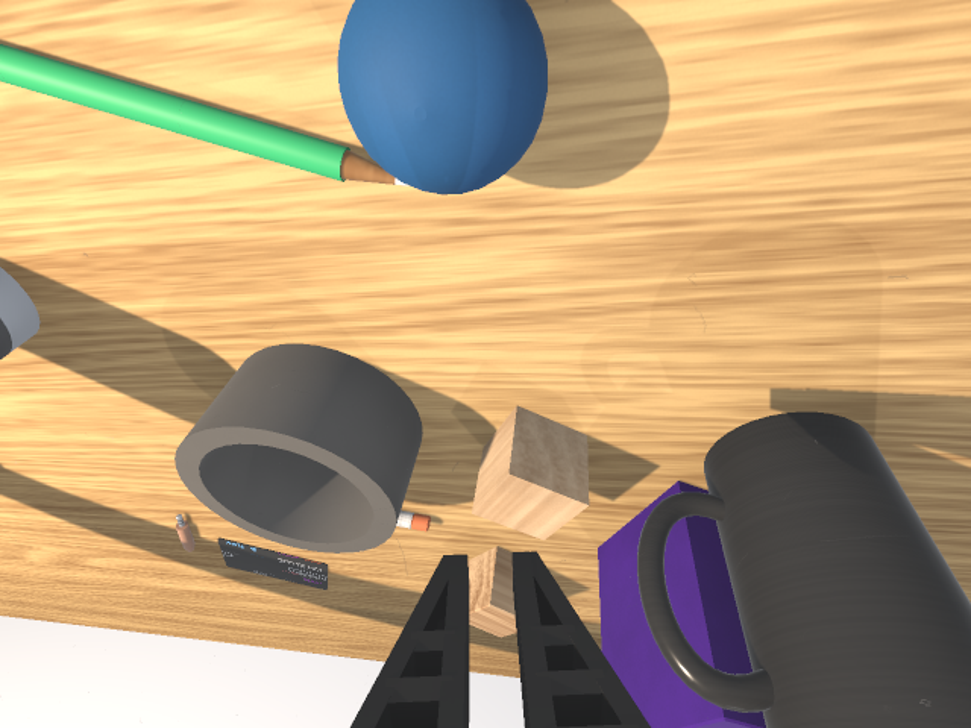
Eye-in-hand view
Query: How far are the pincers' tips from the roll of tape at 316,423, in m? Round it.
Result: ~0.11 metres.
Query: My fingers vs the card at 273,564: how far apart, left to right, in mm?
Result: 167 millimetres left.
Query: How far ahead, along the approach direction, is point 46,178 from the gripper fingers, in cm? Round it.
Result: ~11 centimetres.
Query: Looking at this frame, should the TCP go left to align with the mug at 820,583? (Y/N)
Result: N.
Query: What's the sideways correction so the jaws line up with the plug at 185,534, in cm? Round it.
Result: 22 centimetres left.
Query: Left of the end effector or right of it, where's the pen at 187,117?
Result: Left.
